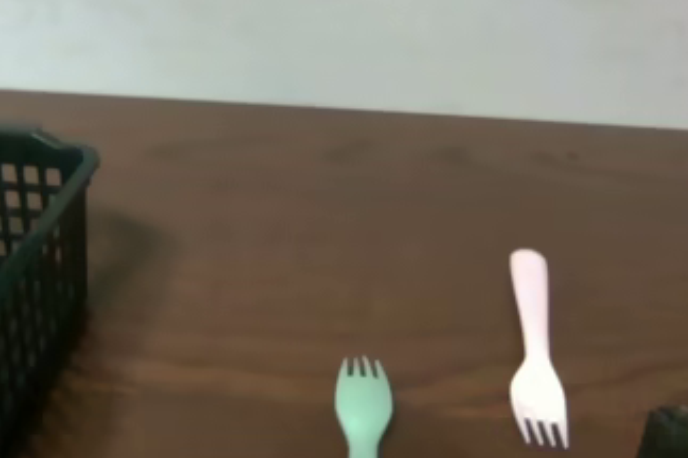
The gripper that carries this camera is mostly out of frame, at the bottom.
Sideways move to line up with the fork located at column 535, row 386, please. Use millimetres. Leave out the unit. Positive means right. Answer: 107
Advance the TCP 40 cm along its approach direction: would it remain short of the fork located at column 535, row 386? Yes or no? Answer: No
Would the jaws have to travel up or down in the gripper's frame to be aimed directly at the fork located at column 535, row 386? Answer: down
